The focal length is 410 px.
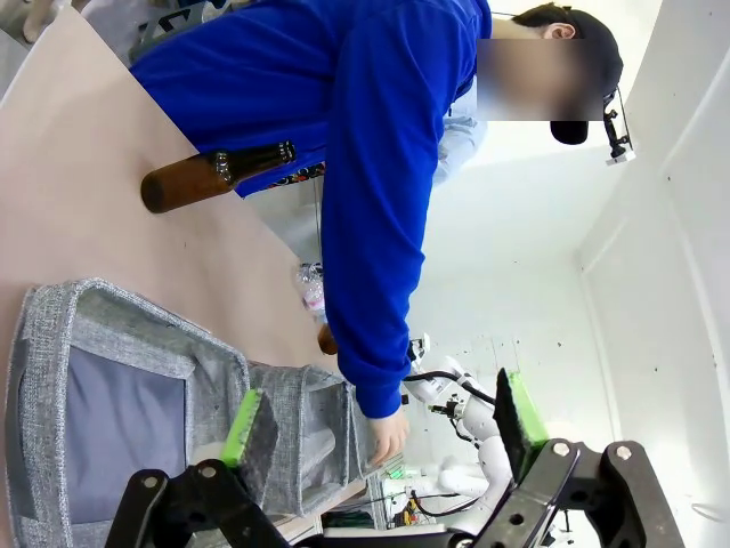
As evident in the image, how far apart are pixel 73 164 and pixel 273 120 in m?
0.338

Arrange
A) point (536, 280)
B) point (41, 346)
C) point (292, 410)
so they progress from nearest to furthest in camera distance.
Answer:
point (41, 346)
point (292, 410)
point (536, 280)

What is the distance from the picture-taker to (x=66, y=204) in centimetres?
31.2

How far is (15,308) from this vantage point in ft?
0.787

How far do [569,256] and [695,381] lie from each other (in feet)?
6.243

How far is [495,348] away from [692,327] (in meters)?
2.012

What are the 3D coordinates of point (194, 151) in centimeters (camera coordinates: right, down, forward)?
(-26.3, -19.8, 57.4)

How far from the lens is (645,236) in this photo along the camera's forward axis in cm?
226.3

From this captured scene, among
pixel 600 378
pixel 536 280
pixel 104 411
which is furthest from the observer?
pixel 536 280

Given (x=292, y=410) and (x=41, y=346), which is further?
(x=292, y=410)

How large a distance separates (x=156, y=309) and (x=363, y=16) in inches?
18.01

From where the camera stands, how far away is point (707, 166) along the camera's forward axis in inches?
56.92

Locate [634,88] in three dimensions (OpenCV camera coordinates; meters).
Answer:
(1.551, -1.110, 1.846)

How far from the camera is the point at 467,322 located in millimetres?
3864

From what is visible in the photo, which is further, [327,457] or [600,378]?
[600,378]

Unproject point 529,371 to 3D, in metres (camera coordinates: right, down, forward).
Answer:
(1.499, 0.834, 3.534)

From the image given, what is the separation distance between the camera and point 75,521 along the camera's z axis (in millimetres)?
240

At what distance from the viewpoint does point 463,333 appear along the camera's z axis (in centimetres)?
385.0

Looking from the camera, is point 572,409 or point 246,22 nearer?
point 246,22

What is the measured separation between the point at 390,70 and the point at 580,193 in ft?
8.507

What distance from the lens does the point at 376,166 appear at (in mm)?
479

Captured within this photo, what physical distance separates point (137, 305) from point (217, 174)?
0.186 metres

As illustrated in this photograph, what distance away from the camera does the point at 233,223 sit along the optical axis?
68.0 cm
